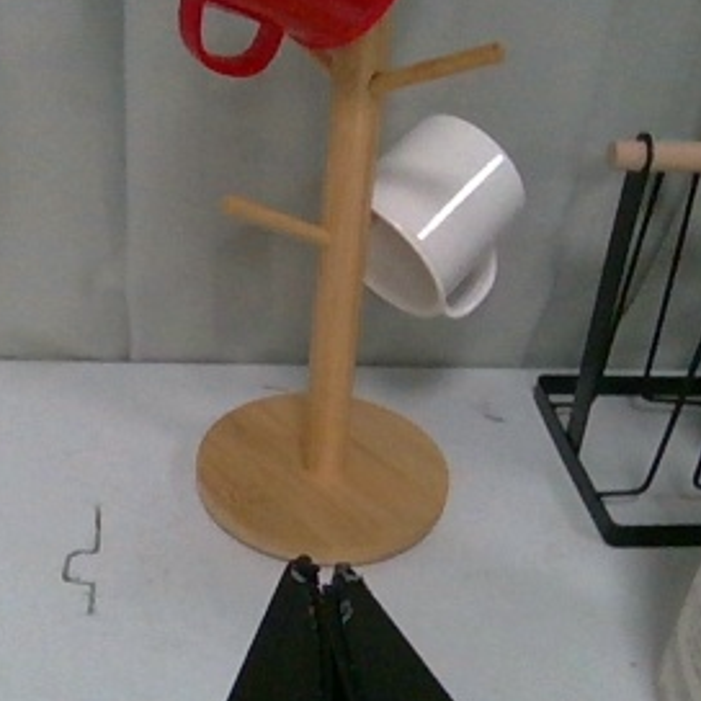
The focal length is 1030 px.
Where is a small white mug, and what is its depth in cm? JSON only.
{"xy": [449, 194], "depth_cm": 44.9}
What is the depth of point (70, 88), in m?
0.492
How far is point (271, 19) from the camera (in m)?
0.360
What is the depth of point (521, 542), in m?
0.486
